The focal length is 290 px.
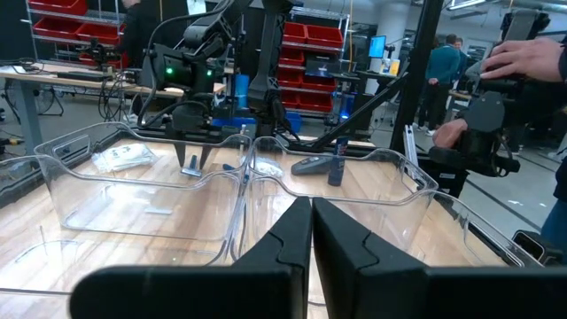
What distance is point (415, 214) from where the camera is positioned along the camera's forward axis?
0.371 meters

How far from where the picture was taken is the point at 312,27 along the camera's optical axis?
370.5 cm

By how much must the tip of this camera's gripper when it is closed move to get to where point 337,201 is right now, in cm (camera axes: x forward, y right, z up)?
(24.3, 5.3, -2.9)

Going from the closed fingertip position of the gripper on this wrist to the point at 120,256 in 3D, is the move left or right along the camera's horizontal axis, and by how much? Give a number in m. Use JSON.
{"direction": "left", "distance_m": 0.205}

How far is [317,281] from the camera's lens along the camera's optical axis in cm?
32.6

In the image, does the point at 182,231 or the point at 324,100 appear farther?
the point at 324,100

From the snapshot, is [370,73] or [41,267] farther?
[370,73]

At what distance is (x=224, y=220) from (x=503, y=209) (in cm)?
280.4

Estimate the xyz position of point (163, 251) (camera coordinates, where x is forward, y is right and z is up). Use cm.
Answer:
(35.0, -15.0, -10.9)

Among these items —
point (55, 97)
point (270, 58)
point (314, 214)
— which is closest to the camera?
point (314, 214)

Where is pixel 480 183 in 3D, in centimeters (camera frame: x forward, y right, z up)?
(290.4, 199.0, -21.9)

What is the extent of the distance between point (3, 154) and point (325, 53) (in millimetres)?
3439

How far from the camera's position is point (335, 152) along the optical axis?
2.486 ft

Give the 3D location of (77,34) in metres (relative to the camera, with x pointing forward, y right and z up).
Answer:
(3.493, -2.567, 1.581)

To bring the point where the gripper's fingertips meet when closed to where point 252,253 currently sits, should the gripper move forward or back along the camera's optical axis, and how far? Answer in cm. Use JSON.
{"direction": "back", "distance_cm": 4.5}

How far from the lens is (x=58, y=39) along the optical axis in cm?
350.2

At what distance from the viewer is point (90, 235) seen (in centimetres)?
36.2

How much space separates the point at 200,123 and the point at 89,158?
257mm

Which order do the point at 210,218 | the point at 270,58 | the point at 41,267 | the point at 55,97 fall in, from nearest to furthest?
the point at 41,267 < the point at 210,218 < the point at 270,58 < the point at 55,97

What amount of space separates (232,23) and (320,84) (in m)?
3.649

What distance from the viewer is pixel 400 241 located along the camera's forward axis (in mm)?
390

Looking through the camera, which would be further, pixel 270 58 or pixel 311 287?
pixel 270 58

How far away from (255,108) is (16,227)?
0.491 m

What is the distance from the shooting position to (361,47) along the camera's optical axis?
3.884 m

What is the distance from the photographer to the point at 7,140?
2.512 m

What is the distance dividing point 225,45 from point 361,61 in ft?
11.683

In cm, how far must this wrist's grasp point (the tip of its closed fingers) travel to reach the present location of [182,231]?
31.8
